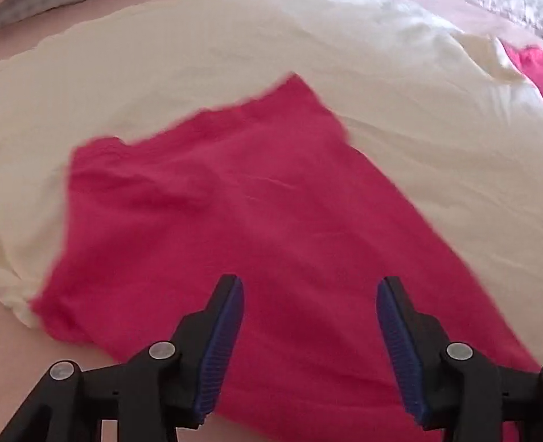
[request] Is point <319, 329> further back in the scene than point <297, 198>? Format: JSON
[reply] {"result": false}
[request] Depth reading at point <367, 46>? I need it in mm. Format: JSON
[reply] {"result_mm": 320}
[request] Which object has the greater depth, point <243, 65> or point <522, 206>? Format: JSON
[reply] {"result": "point <243, 65>"}
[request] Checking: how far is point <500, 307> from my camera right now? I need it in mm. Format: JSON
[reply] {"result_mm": 159}
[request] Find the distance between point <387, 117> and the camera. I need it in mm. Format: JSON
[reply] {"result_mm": 250}
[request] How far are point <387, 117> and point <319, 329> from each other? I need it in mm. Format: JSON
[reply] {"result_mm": 174}
